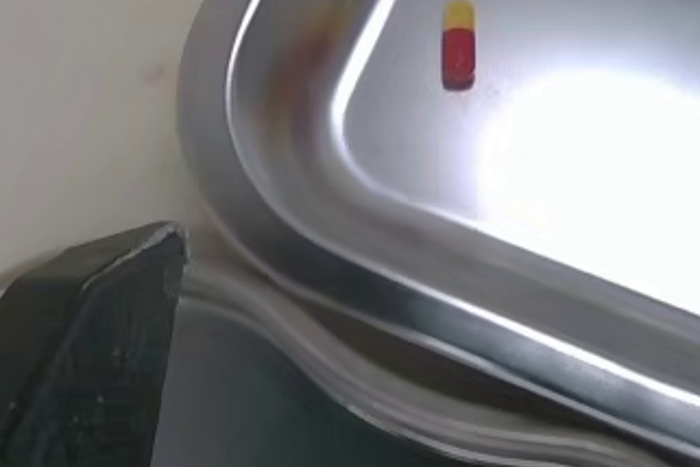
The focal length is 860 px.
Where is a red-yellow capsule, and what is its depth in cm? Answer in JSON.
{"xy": [459, 16], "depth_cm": 20.0}
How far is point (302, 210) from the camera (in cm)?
17.2
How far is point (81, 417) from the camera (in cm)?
7.0
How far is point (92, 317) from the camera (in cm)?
7.3
